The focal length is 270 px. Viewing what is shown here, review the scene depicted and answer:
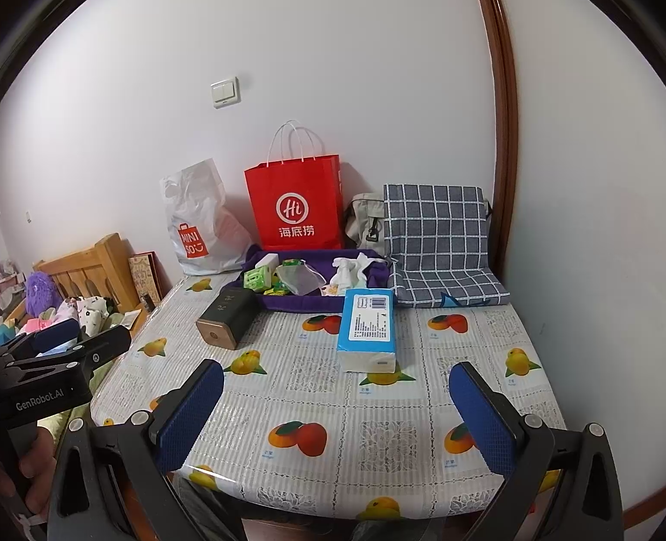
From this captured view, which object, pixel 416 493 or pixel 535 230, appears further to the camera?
pixel 535 230

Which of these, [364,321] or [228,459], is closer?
[228,459]

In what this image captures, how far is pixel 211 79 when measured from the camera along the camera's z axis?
596 millimetres

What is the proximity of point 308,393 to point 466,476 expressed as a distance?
0.266 metres

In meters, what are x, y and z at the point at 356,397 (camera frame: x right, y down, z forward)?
(0.035, 0.190, 0.364)

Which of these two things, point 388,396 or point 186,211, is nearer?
point 388,396

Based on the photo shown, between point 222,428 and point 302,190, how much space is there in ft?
1.792

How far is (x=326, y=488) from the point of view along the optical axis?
24.7 cm

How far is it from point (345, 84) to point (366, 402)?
0.748 meters

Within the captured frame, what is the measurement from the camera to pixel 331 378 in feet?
1.317

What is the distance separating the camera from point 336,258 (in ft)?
2.324

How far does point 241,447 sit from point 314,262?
0.502m

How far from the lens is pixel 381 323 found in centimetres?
42.1

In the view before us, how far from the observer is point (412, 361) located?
414 millimetres

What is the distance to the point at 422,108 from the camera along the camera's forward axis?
609mm

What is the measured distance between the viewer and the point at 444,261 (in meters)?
0.613

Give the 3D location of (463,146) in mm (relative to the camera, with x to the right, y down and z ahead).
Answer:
(376, -368, 645)

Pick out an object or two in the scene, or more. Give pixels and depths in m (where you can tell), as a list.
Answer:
- purple cloth tray [288,303]: 0.545 m
- blue tissue pack [368,331]: 0.408 m
- red paper bag [297,208]: 0.666 m
- white block [269,260]: 0.650 m
- clear pouch [298,276]
- dark tin [228,317]: 0.463 m
